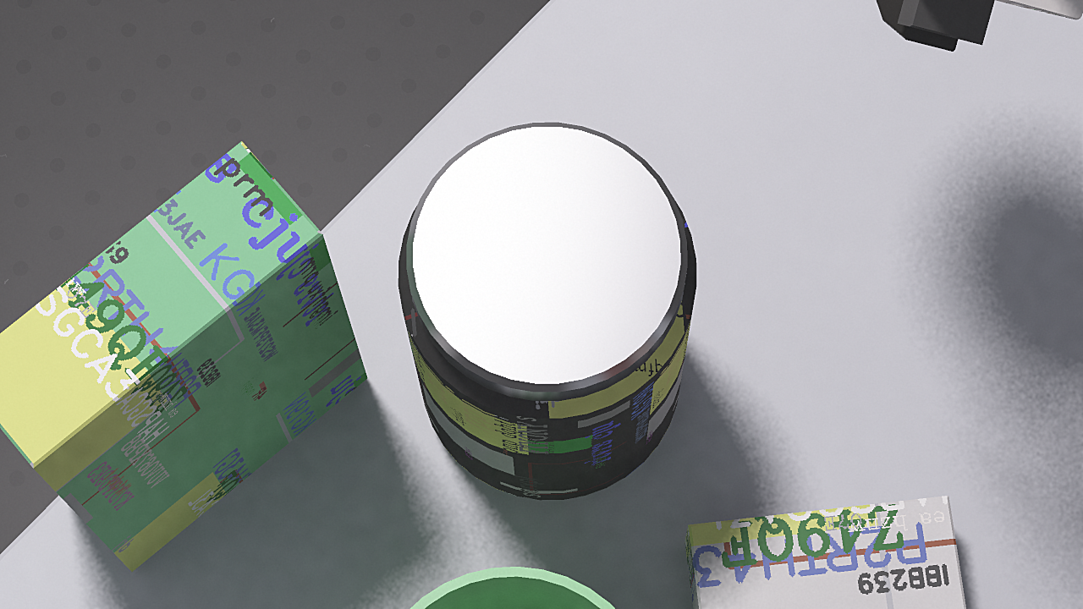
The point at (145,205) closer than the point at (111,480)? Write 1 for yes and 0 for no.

0

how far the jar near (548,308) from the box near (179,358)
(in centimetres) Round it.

10 cm

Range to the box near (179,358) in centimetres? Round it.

74 cm

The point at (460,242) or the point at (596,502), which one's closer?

the point at (460,242)

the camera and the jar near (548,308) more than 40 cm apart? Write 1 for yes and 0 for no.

1

